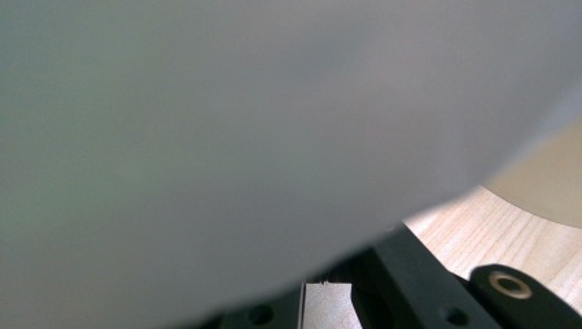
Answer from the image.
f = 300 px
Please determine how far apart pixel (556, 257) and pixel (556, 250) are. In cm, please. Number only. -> 1.0
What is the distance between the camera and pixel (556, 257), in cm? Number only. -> 12.7
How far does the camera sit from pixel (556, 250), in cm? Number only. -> 13.4
